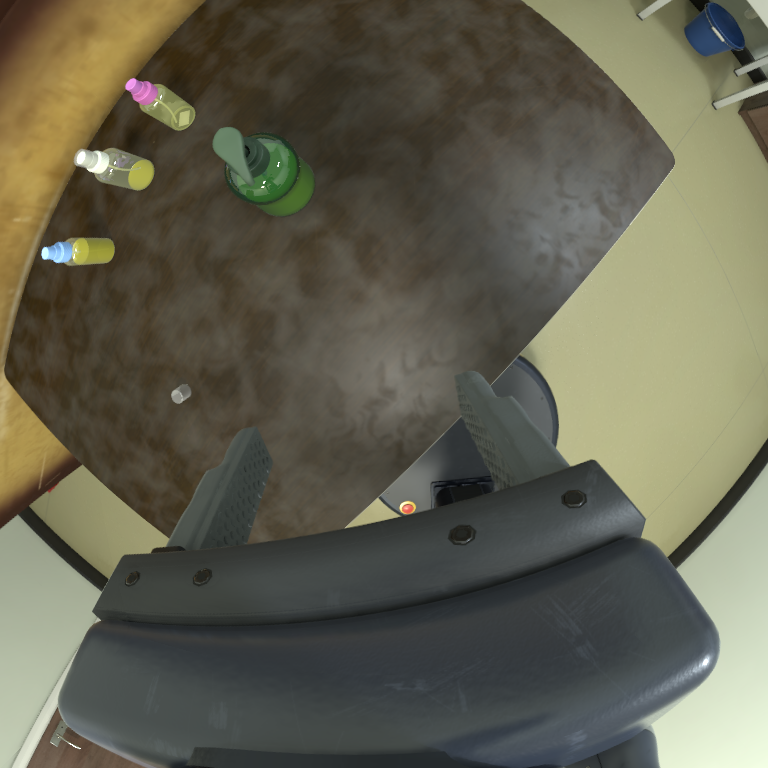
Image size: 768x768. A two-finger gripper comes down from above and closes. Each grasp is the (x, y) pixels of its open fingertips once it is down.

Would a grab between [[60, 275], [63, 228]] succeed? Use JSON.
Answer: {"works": true}

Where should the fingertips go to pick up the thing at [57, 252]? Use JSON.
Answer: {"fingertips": [[64, 271], [67, 232]]}

